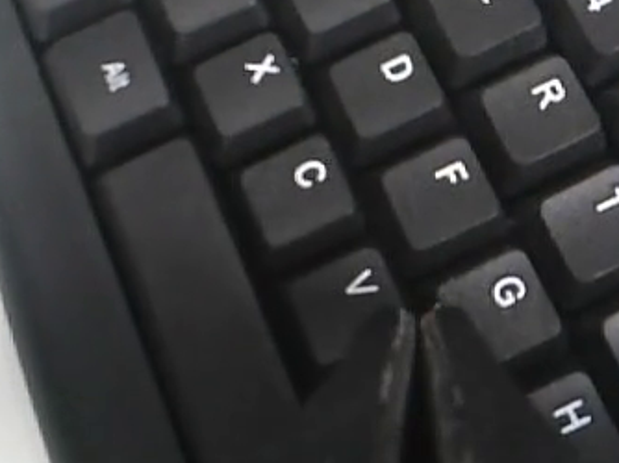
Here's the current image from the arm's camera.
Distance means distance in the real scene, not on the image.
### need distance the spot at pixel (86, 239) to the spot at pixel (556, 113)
Roughly 0.074 meters

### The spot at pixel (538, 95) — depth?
Roughly 0.133 meters

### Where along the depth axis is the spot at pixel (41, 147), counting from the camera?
Roughly 0.151 meters

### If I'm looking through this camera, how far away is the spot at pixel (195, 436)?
Roughly 0.135 meters

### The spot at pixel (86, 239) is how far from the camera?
Roughly 0.146 meters

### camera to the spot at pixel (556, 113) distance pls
Roughly 0.132 meters

